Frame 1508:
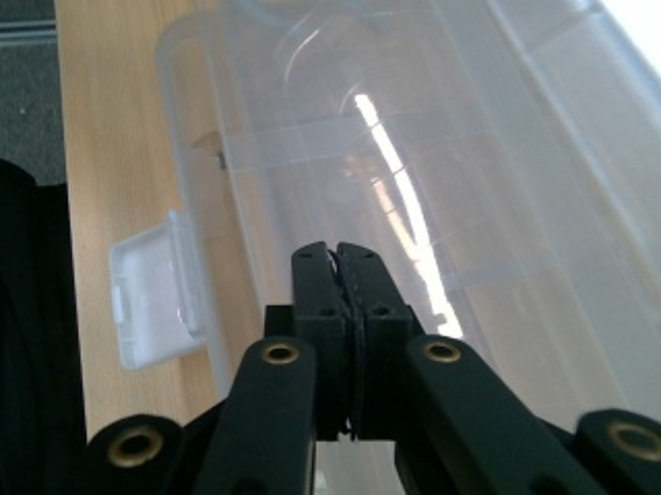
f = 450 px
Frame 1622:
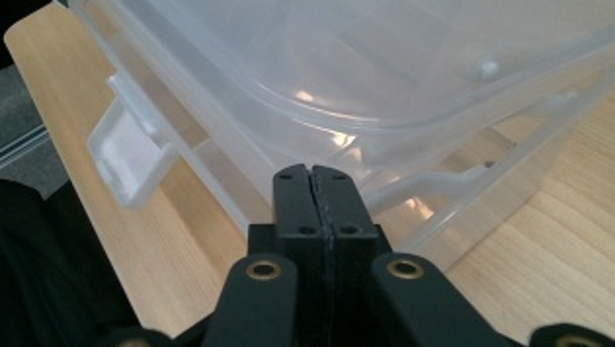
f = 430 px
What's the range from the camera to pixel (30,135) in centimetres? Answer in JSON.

{"answer_cm": 131.0}

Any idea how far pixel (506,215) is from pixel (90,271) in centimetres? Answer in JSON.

{"answer_cm": 28.6}

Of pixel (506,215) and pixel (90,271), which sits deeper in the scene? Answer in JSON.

{"answer": "pixel (90,271)"}

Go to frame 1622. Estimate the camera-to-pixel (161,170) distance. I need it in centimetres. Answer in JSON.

{"answer_cm": 22.7}

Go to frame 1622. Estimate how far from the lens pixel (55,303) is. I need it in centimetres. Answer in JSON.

{"answer_cm": 27.6}

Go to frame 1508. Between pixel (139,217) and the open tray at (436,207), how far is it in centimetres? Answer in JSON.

{"answer_cm": 20.6}

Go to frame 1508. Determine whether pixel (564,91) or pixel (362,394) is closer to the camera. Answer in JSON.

{"answer": "pixel (362,394)"}

